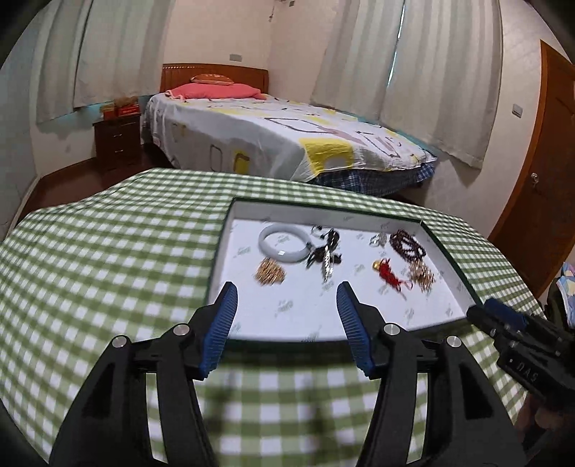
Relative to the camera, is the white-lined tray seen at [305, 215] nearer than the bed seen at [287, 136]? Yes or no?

Yes.

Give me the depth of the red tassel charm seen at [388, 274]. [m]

0.269 meters.

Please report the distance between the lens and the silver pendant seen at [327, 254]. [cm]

27.2 centimeters.

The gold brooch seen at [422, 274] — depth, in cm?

27.0 centimeters.

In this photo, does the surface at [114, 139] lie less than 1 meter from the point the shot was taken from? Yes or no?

No.

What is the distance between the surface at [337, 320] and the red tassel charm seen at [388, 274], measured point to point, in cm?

10.7 centimeters.

